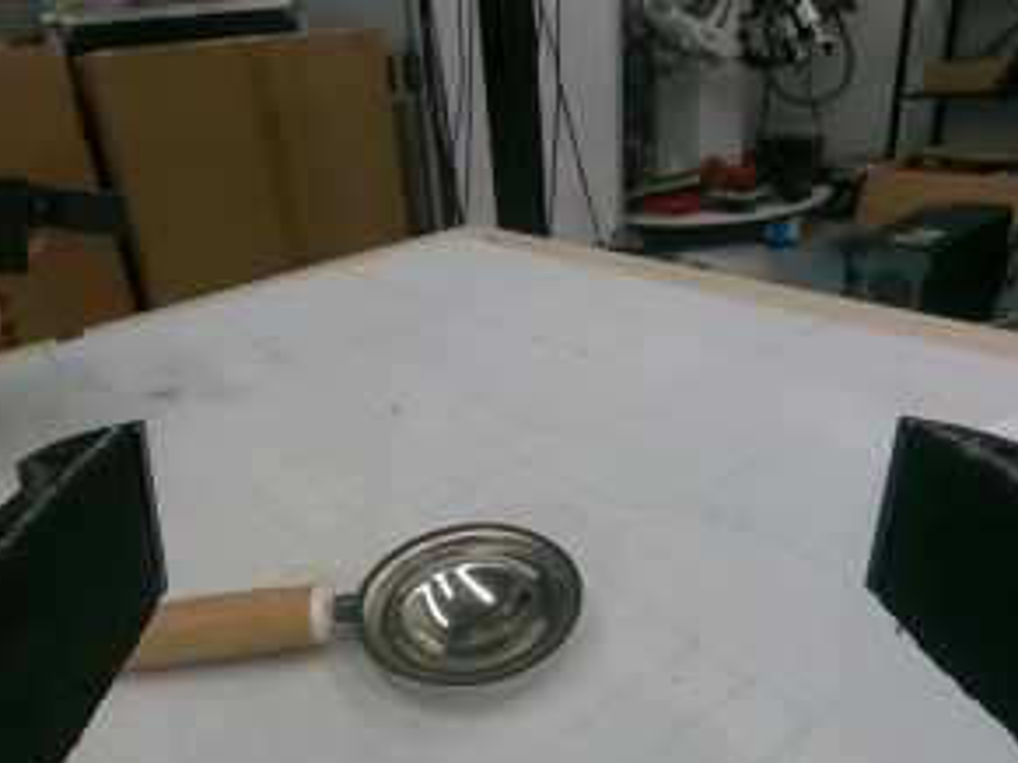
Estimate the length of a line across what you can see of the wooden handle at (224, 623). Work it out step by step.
True size ≈ 1.9 cm
Opposite edges: (221, 597), (229, 656)
Apparent size = sqrt((229 - 221)^2 + (656 - 597)^2) = 60 px
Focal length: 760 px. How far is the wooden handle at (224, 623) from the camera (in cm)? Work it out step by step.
Depth = focal length * true size / apparent size = 760 * 1.9 / 60 = 24.1 cm
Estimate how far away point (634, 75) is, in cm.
308.4
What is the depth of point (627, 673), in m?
0.220
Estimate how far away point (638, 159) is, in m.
3.262
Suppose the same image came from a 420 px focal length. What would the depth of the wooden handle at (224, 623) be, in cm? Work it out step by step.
Depth = focal length * true size / apparent size = 420 * 1.9 / 60 = 13.3 cm
